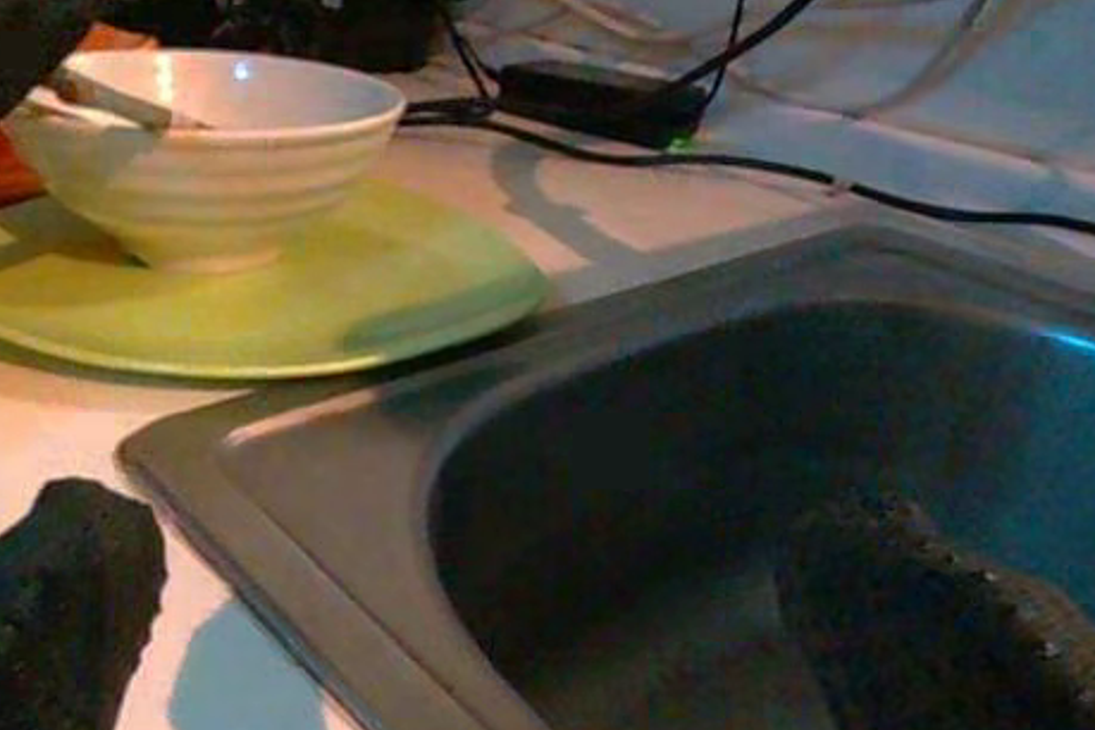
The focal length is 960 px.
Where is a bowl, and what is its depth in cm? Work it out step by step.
Location: (203, 144)
Opposite edges: (11, 140), (362, 175)
Size in pixels = sqrt((362 - 11)**2 + (175 - 140)**2) = 353 px
Physical size ~ 11.9 cm
Depth = focal length * physical size / size in pixels = 960 * 11.9 / 353 = 32.4 cm
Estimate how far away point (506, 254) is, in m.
0.398
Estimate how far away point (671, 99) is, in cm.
60.0
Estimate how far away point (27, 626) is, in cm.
7.3
